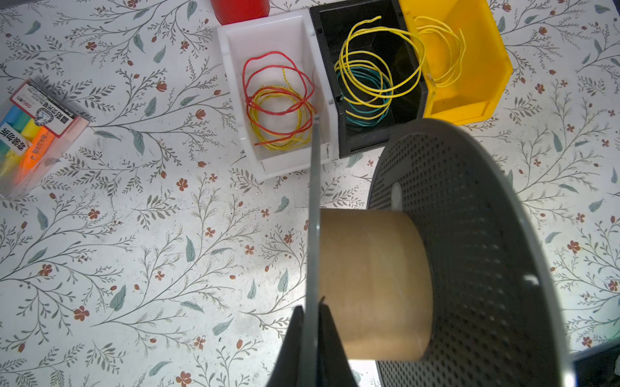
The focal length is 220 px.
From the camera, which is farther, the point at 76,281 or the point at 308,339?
the point at 76,281

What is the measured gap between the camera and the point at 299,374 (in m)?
0.06

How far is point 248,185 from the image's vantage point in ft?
1.08

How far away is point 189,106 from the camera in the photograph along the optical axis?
339mm

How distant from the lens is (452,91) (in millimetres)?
361

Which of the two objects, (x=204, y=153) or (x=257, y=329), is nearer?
(x=257, y=329)

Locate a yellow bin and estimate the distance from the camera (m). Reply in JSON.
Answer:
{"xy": [470, 104], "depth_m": 0.345}

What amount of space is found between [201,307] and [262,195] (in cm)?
16.9

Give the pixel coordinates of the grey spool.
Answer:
(372, 284)

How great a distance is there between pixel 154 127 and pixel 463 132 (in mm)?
393

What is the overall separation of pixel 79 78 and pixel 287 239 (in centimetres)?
39.6

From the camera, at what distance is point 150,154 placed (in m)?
0.33

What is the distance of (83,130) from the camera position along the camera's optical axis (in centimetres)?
32.5

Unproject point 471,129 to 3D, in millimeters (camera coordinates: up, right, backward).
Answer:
(99, 266, -358)

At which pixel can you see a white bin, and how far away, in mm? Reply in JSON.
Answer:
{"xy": [234, 84], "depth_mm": 266}

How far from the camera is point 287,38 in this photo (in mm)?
299

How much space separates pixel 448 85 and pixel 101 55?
558 mm

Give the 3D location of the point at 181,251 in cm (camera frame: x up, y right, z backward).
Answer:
(-7.7, -18.5, -31.2)

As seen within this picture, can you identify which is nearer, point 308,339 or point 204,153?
point 308,339

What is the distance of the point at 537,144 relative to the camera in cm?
36.0

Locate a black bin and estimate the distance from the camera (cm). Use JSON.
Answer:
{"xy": [349, 147], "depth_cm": 30.1}
